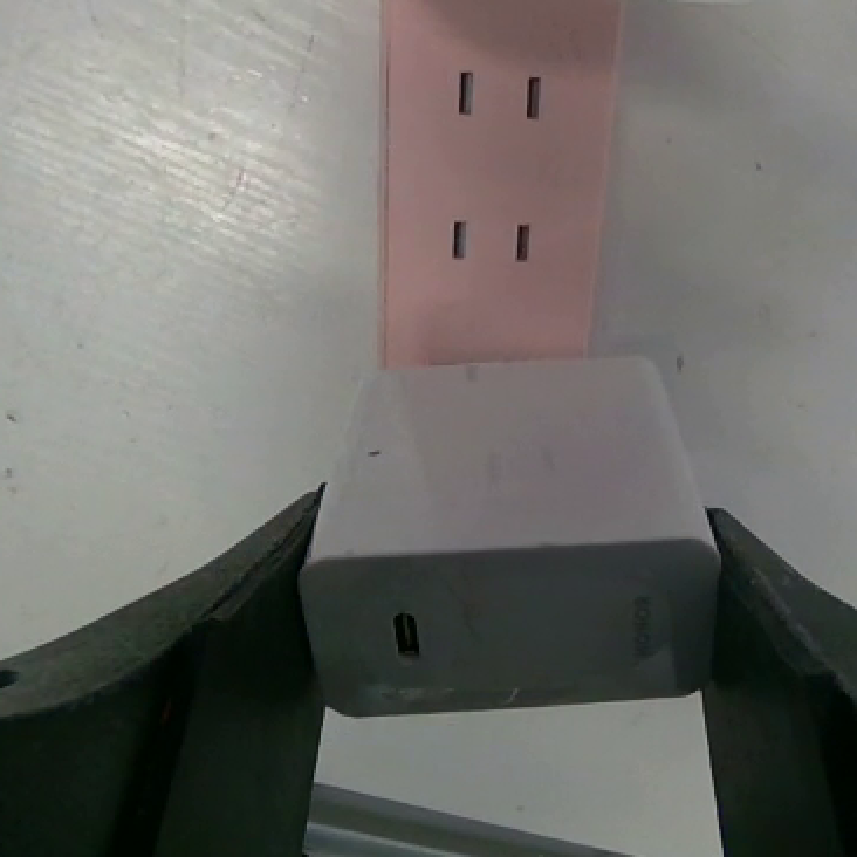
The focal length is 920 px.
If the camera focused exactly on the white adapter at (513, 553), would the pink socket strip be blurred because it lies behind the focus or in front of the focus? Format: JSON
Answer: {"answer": "behind the focus"}
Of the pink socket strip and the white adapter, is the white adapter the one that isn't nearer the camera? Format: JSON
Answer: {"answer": "no"}
